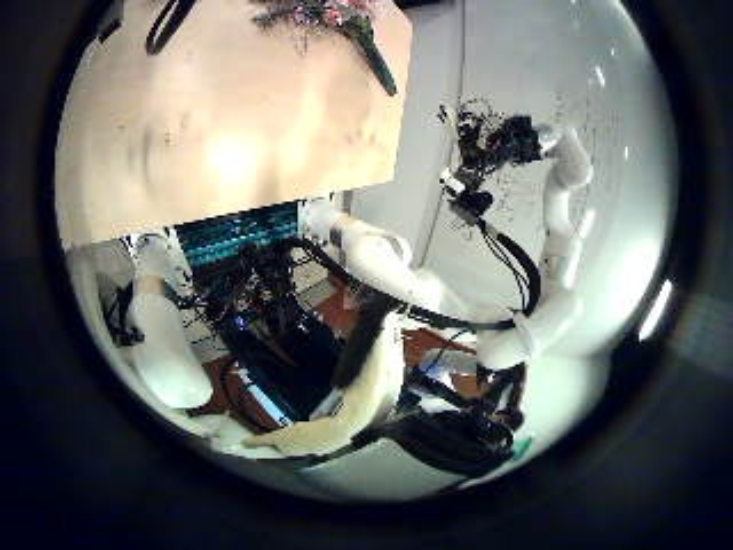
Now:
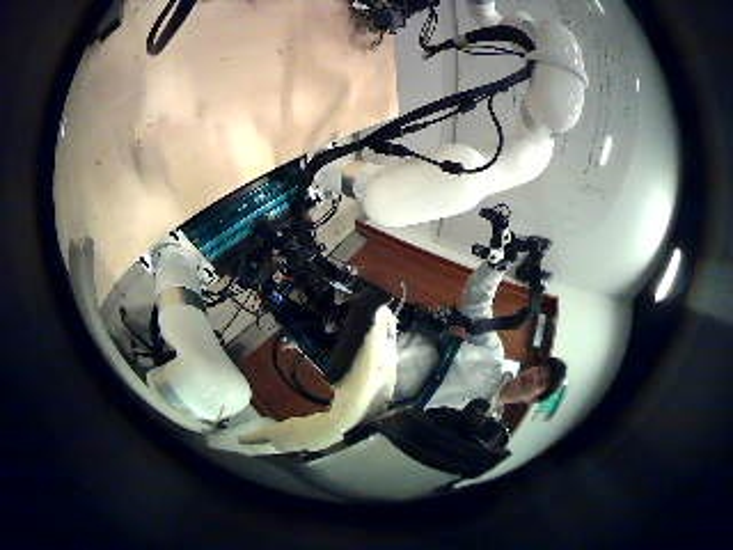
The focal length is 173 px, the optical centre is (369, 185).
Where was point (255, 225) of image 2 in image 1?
[243, 247]
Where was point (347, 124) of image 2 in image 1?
[345, 180]
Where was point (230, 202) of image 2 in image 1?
[222, 222]
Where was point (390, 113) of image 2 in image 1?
[385, 175]
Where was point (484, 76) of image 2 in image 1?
hidden
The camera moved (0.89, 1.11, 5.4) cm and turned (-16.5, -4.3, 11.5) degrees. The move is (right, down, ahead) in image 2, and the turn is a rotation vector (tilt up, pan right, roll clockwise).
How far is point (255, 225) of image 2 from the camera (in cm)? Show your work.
Match in image 1: (243, 247)
Lens distortion: too large to triangulate
Depth by eye ≈ 38.4 cm
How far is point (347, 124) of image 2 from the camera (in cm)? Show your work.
Match in image 1: (345, 180)
Lens distortion: small
Without the rotation = (345, 180) rotated by (16.5, 4.3, -11.5) degrees = (352, 133)
Disparity in y = 133 − 124 = 9 px, too small to triangulate
Depth by eye ≈ 48.4 cm
